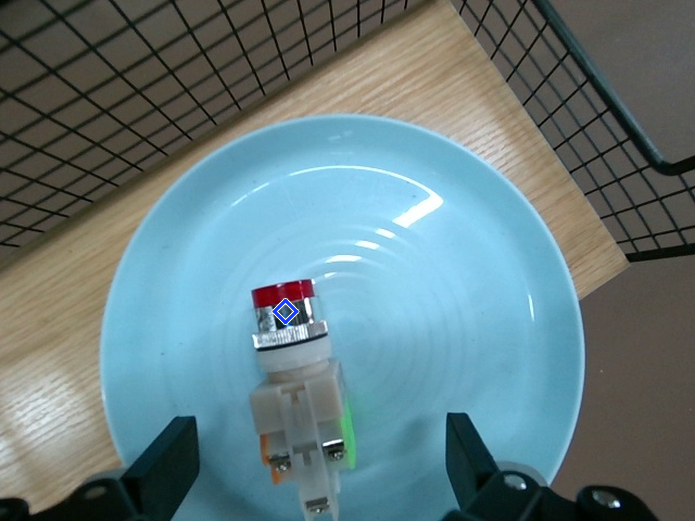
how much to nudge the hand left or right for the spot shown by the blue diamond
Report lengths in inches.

left by 0.5 inches

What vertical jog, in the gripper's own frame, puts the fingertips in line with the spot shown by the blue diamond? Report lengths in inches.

up by 1.8 inches

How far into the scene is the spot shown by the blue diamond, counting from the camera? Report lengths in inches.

~6.1 inches

